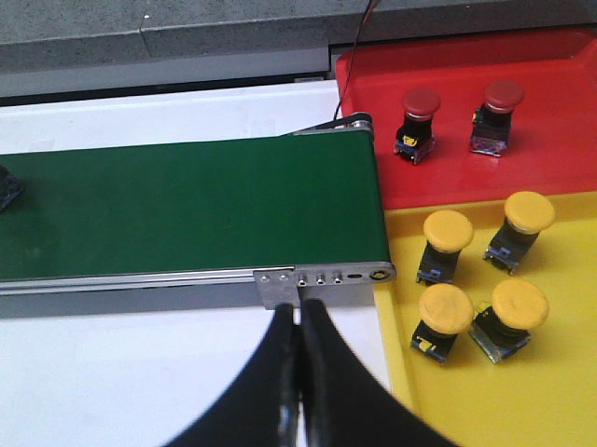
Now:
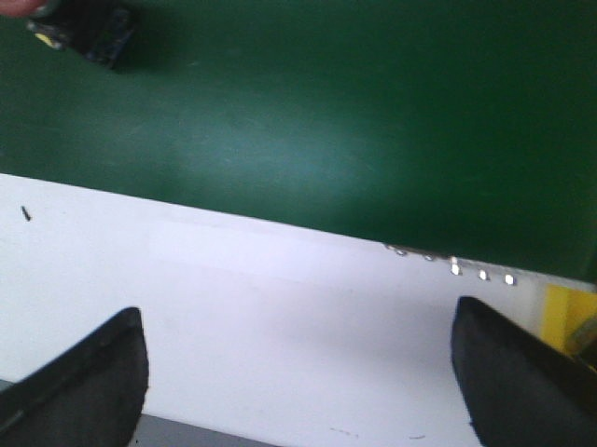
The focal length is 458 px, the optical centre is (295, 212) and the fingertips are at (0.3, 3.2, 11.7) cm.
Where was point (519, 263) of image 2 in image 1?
[336, 259]
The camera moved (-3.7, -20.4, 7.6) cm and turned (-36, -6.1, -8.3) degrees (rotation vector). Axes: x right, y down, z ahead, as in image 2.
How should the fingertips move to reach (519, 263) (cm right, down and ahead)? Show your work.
Match in image 1: (336, 259)
Lens distortion: small
Corrected for the turn = (336, 259) rotated by (36, 6.1, 8.3) degrees = (412, -44)
Disparity in y = -44 − 263 = -307 px
Pixels from centre = -44 − 212 = -256 px
Depth = (focal length × move down − pixels from centre × move ahead) / disparity = (458 × (-20.4) − (-256) × 7.6) / (-307) = (-9343.2 − (-1945.6)) / (-307) = -7397.6 / (-307) = 24.1 cm
Right of the camera ≈ 11.6 cm
Down from the camera ≈ 2.6 cm
Offset = (right, down, depth) − fingertips = (11.6, 2.6, 24.1) − (0.3, 3.2, 11.7) = (11.3, -0.6, 12.4) cm
Would the fingertips close on that exact spot? no
